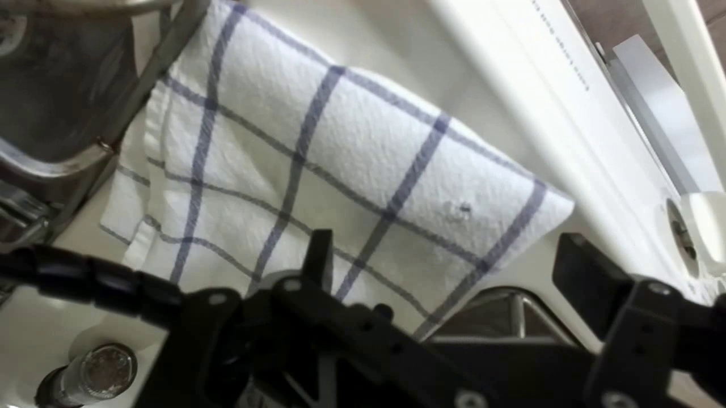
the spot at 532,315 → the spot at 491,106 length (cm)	11.8
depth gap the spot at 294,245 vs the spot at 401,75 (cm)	3.0
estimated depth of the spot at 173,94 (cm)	16.4
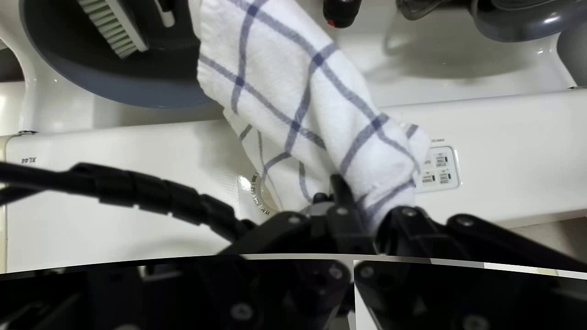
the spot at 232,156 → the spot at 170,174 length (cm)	6.3
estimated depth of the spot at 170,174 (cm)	33.5
